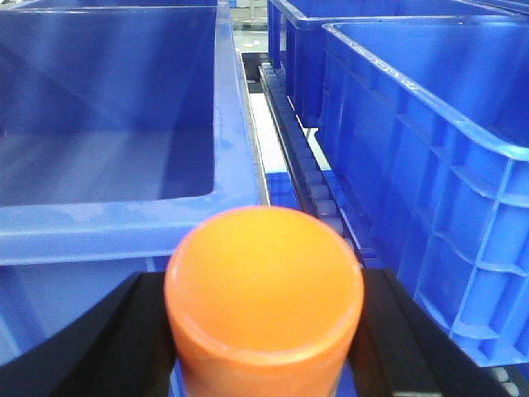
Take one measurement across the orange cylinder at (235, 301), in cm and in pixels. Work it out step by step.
True size: about 4.2 cm
Edge pixels: (164, 301), (363, 301)
Size in pixels = 363 - 164 = 199 px
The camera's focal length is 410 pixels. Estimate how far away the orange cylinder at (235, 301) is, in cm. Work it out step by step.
Distance = focal length * true size / size in pixels = 410 * 4.2 / 199 = 8.7 cm
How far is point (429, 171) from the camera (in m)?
0.27
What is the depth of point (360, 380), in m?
0.09
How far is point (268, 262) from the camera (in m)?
0.09
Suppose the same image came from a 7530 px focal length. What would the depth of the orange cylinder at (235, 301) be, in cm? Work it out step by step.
Distance = focal length * true size / size in pixels = 7530 * 4.2 / 199 = 158.9 cm
